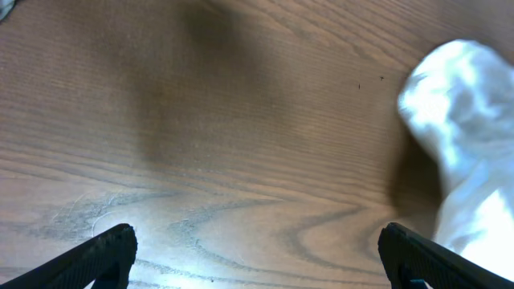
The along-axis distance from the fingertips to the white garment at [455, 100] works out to 28 cm.
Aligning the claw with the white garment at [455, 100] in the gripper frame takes 27 cm right and 3 cm down.
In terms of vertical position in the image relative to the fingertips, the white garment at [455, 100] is further up.
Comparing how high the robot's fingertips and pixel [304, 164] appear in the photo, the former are lower.
